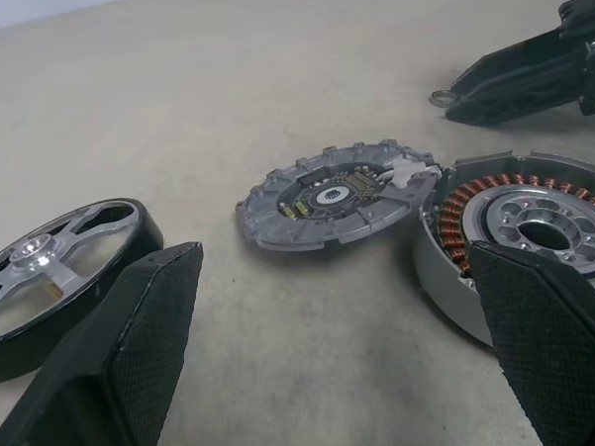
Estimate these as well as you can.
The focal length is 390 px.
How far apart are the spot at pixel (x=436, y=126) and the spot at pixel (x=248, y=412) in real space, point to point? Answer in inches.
7.8 in
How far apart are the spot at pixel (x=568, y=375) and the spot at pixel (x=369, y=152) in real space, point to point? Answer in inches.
5.6 in
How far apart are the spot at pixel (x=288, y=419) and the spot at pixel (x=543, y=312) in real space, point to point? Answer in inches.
3.2 in
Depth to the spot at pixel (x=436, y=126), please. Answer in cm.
24.3 cm
